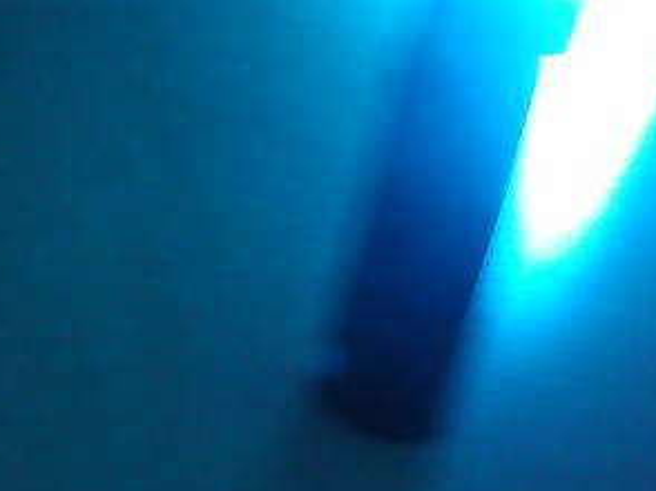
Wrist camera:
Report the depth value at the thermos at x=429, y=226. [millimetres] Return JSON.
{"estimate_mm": 419}
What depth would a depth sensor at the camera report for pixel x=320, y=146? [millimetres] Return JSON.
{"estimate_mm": 753}
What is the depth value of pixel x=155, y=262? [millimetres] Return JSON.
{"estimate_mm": 552}
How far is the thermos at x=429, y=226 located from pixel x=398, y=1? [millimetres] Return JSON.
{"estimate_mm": 803}
